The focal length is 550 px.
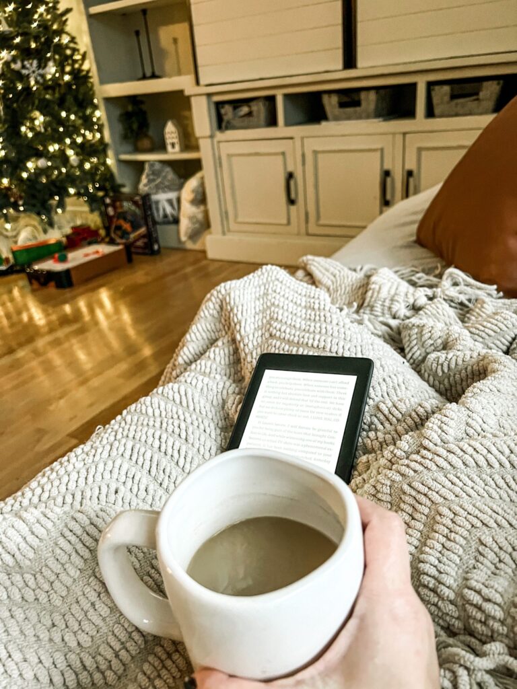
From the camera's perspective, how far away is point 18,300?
238 centimetres

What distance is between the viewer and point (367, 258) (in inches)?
49.1

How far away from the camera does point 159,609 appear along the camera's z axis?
0.36 metres

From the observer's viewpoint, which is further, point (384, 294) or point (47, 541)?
point (384, 294)

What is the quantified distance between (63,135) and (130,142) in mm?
488

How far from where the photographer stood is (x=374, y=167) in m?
2.24

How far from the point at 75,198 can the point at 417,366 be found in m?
2.98

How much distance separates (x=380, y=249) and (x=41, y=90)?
6.78 feet

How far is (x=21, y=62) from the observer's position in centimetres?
248

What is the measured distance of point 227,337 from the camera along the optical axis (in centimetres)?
85

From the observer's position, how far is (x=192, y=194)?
9.23ft

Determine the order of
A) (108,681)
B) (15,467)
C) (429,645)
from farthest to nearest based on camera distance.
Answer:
(15,467), (108,681), (429,645)

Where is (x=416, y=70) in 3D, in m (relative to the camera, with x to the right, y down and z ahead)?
(0.59, -1.02, 2.03)

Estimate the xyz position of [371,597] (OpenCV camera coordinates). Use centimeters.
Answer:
(7, 15, 32)

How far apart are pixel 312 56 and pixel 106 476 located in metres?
2.12

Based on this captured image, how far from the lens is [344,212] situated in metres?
2.39

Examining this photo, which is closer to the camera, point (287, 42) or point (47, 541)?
point (47, 541)

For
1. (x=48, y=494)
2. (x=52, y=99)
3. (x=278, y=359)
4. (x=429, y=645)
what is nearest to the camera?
(x=429, y=645)

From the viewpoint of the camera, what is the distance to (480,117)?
6.48 feet

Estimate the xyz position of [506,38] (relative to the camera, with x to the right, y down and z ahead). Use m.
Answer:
(0.84, -1.04, 1.85)

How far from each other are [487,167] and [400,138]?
1210mm

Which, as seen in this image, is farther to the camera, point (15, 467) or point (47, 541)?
point (15, 467)

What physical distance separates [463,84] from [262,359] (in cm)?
177
